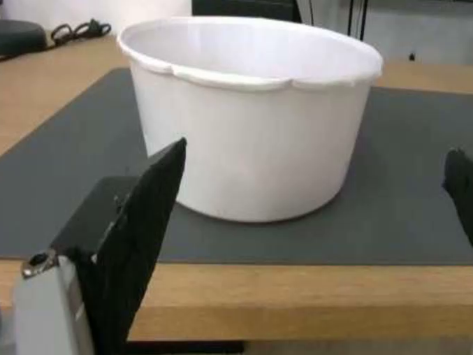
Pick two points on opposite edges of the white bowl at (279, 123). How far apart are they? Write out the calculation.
Physical span ≈ 17.6 cm
Endpoints: (138, 105), (357, 133)
Span in the image = √((357 - 138)² + (133 - 105)²) = 221 px
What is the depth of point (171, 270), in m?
0.231
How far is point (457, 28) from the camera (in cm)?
306.5
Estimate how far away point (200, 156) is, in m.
0.249
